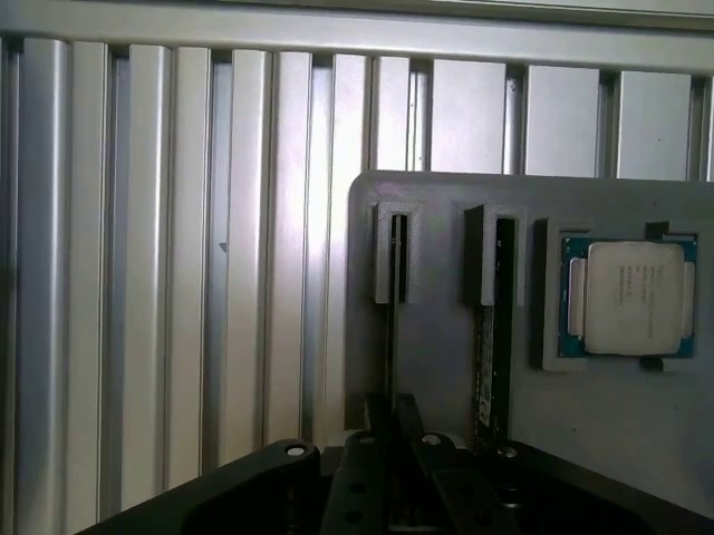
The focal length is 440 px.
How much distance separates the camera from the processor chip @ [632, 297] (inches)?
Approx. 6.4 in
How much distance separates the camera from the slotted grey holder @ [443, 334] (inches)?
Approx. 6.8 in
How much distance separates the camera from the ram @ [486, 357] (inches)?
Approx. 6.4 in
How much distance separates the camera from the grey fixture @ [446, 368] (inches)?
Approx. 6.8 in
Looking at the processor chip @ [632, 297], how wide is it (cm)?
Approx. 5.1 cm
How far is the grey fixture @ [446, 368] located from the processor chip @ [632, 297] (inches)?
Approx. 2.9 in
